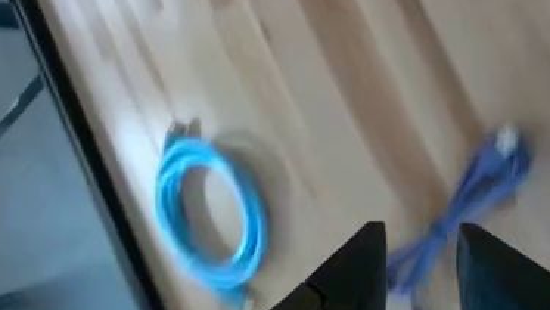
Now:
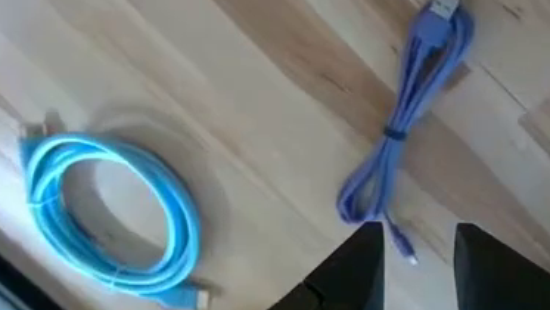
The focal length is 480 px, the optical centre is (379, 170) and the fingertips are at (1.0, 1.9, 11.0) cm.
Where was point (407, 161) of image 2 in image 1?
[445, 256]
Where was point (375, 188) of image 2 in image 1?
[410, 267]
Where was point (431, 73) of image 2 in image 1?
[481, 192]
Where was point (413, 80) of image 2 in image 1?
[466, 193]
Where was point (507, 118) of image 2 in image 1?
[543, 251]
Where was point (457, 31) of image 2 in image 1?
[512, 168]
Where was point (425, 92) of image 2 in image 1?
[475, 206]
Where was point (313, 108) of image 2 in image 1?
[382, 184]
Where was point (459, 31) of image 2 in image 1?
[514, 168]
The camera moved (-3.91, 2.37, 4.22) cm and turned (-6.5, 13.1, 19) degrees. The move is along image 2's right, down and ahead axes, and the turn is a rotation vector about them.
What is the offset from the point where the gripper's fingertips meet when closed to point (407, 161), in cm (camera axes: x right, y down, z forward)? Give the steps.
Same point in image 1: (445, 256)
Lens distortion: small
With the camera's turn undone = (445, 256) rotated by (6.5, -13.1, -19) degrees = (351, 193)
Disparity in x = 351 - 407 = -56 px
Pixels from centre = 351 - 379 = -28 px
Depth = (focal length * move right - pixels from centre * move ahead) / disparity = (480 * (-3.91) - (-28) * 4.22) / (-56) = (-1876.8 - (-118.16)) / (-56) = -1758.64 / (-56) = 31.4 cm
Right of the camera = (x - centre x) * depth / focal length = (407 - 379) * 31.4 / 480 = 1.8 cm
Down from the camera = (y - centre y) * depth / focal length = (161 - 170) * 31.4 / 480 = -0.6 cm
Offset = (right, down, depth) - fingertips = (1.8, -0.6, 31.4) - (1.0, 1.9, 11.0) = (0.8, -2.5, 20.4) cm
Would closing now pinch that exact spot? no
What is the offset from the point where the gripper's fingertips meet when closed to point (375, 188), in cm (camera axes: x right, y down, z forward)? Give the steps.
Same point in image 1: (410, 267)
Lens distortion: small
With the camera's turn undone = (410, 267) rotated by (6.5, -13.1, -19) degrees = (323, 215)
Disparity in x = 323 - 375 = -52 px
Pixels from centre = 323 - 379 = -56 px
Depth = (focal length * move right - pixels from centre * move ahead) / disparity = (480 * (-3.91) - (-56) * 4.22) / (-52) = (-1876.8 - (-236.32)) / (-52) = -1640.48 / (-52) = 31.5 cm
Right of the camera = (x - centre x) * depth / focal length = (375 - 379) * 31.5 / 480 = -0.3 cm
Down from the camera = (y - centre y) * depth / focal length = (188 - 170) * 31.5 / 480 = 1.2 cm
Offset = (right, down, depth) - fingertips = (-0.3, 1.2, 31.5) - (1.0, 1.9, 11.0) = (-1.3, -0.7, 20.5) cm
Would closing now pinch that exact spot? no
